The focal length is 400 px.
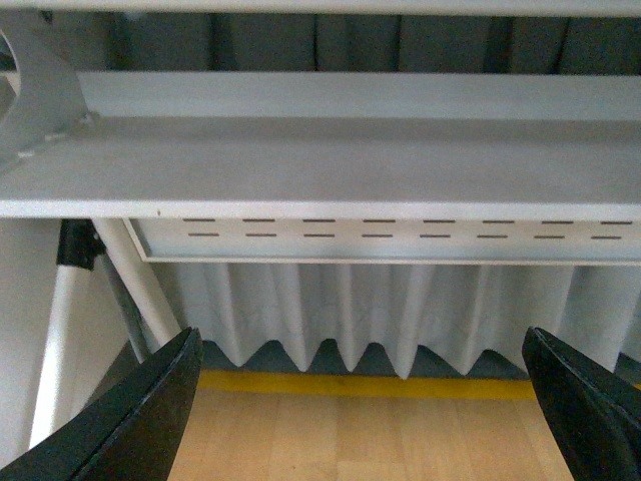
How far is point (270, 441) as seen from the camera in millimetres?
740

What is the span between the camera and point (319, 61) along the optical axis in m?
0.565

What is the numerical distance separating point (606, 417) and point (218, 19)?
63.9 centimetres

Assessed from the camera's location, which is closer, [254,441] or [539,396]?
[539,396]

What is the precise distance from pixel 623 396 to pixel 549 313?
71.4cm

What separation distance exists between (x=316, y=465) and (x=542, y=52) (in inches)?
29.50

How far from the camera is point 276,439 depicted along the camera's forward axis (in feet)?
2.444

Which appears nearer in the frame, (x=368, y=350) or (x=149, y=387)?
(x=149, y=387)

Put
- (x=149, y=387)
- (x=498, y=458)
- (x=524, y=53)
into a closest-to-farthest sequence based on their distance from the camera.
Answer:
(x=149, y=387) → (x=524, y=53) → (x=498, y=458)

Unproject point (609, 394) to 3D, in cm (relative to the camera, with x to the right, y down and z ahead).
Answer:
(5.3, 2.7, 7.3)

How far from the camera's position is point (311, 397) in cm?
83.6

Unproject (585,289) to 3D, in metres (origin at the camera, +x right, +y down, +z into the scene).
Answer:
(0.483, 0.078, 0.722)

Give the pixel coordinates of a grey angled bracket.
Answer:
[40,90]

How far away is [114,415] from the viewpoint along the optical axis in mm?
69

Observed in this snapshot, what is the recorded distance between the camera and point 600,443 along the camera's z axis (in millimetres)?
74

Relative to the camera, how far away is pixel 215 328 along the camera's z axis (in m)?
0.762

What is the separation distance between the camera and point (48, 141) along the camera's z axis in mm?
472

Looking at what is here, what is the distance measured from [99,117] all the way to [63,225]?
15.7 cm
